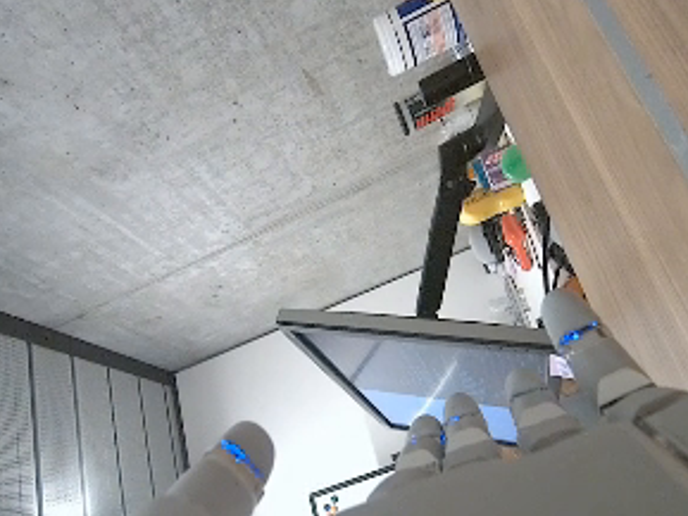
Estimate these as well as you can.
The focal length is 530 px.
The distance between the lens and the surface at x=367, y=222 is 6.7 ft.
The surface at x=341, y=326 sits 2.3 ft from the camera.
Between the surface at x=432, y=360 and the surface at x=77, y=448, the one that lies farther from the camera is the surface at x=77, y=448.
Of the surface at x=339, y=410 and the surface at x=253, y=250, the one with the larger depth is the surface at x=339, y=410.
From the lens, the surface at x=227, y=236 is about 6.1 ft away.
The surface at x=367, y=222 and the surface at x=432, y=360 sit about 4.5 ft from each other.
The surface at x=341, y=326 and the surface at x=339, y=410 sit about 6.0 ft from each other.
